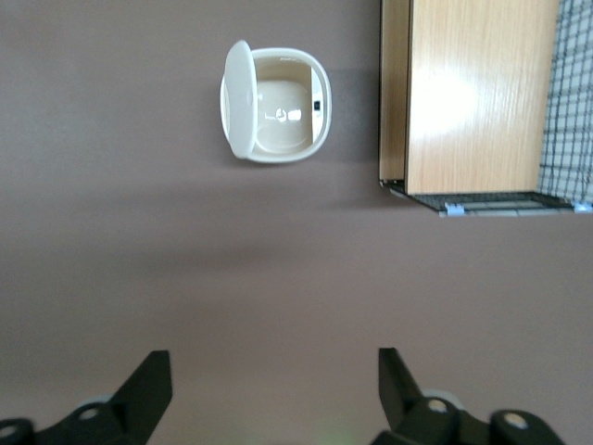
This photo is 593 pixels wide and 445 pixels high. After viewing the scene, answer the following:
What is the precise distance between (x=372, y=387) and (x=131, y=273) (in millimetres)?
482

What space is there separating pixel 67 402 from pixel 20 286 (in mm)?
240

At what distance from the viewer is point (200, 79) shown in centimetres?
54.8

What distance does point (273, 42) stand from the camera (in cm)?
53.6

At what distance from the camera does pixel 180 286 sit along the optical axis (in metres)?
0.620

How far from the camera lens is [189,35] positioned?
0.534m

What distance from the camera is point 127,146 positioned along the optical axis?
569 millimetres

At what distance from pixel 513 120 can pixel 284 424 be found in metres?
0.633

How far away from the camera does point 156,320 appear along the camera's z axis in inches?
24.94

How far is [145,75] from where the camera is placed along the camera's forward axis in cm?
54.6

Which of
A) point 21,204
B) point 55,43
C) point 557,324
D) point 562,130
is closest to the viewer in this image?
point 562,130

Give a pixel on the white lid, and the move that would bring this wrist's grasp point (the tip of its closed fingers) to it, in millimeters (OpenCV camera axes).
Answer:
(237, 99), offset (-64, -198, 263)

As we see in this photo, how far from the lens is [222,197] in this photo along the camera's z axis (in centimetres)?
58.7

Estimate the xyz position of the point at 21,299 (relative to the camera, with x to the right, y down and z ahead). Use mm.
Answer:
(-493, 136, 625)

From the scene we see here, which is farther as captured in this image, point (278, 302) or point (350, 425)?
point (350, 425)

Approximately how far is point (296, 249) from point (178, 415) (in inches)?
15.75

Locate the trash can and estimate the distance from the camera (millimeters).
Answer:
(275, 105), 549 millimeters

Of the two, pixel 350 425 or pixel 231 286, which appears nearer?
pixel 231 286

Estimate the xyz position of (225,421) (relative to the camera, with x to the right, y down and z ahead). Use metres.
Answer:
(-0.144, 0.379, 0.678)
